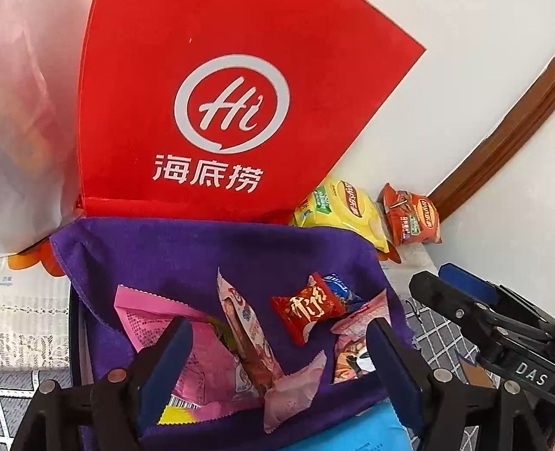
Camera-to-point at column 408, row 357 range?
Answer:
Somewhere near 7.6 cm.
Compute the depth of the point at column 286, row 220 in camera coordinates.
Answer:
About 30.6 cm from the camera.
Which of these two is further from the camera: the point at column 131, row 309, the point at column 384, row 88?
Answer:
My answer is the point at column 384, row 88.
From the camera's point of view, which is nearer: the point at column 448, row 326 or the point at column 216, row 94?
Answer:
The point at column 216, row 94 is nearer the lens.
